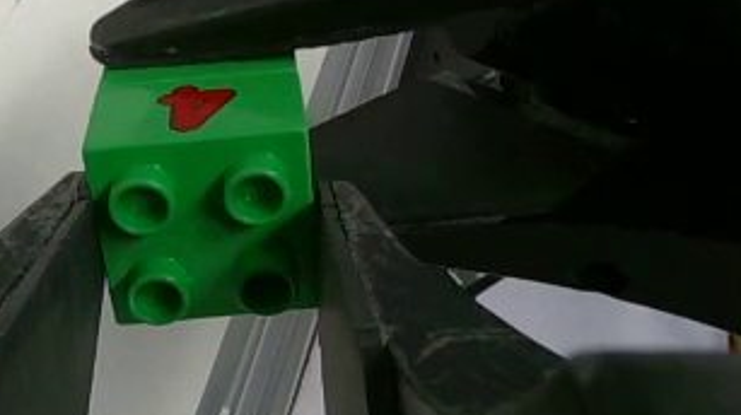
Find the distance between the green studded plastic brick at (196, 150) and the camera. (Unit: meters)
0.132
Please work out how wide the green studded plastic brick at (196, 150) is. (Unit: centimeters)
3.1
